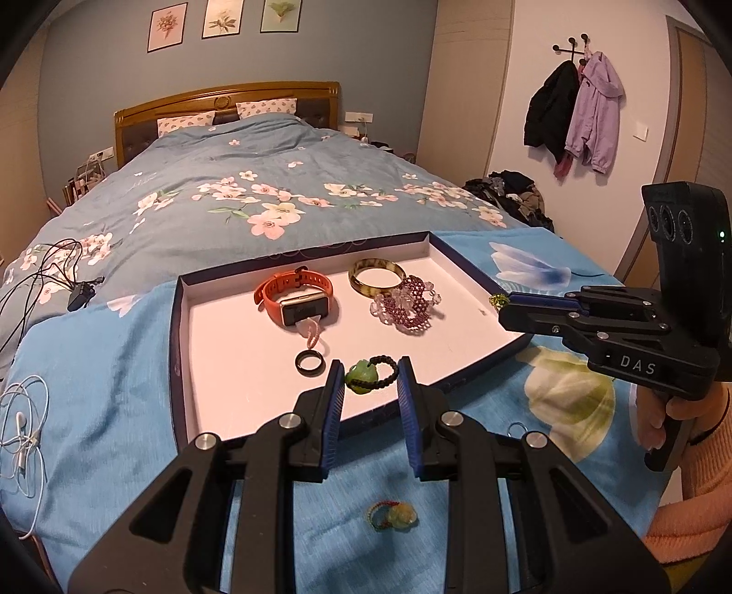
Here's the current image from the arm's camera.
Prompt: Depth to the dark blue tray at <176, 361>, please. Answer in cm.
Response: Its depth is about 16.2cm.

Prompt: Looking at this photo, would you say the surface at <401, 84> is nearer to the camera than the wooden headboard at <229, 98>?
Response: No

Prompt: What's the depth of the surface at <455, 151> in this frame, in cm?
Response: 203.6cm from the camera.

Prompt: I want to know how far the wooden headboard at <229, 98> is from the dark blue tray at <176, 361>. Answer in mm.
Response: Roughly 2135mm.

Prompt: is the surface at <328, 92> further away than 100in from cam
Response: No

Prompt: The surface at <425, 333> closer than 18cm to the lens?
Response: No

